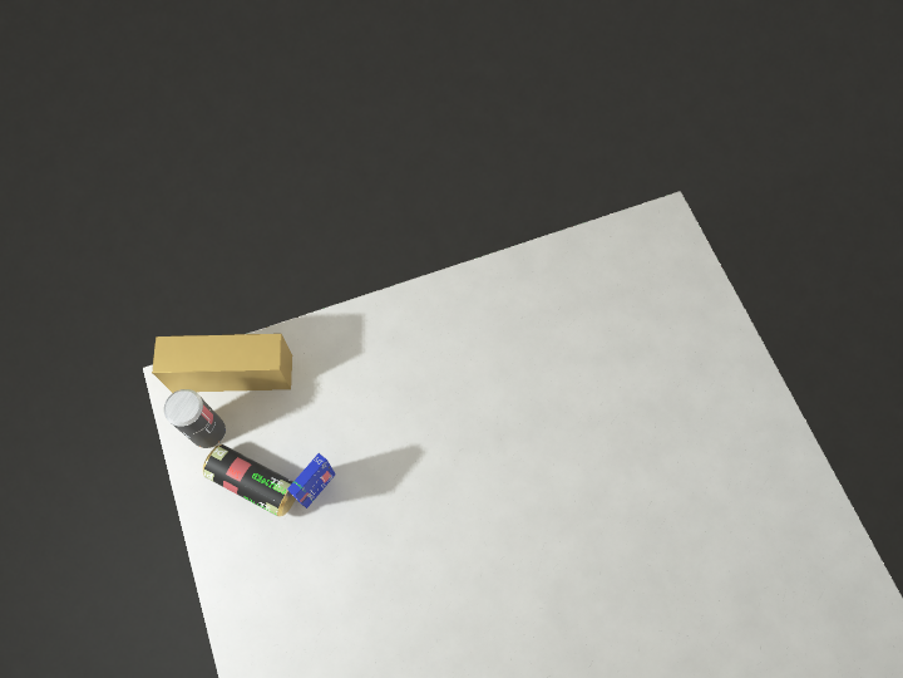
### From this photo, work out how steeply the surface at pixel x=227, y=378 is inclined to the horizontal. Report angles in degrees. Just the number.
90

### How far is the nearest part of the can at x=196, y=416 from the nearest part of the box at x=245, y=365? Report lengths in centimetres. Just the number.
3.7

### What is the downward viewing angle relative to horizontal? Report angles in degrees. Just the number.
69

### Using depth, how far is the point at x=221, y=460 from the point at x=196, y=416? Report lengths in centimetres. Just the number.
9.2

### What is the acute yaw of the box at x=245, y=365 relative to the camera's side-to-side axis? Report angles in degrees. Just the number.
2

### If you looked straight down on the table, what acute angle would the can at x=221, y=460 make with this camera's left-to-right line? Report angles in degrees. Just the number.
27

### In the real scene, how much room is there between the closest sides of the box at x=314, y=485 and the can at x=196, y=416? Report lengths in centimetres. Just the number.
15.2

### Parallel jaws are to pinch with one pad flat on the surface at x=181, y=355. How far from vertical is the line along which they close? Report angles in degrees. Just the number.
0

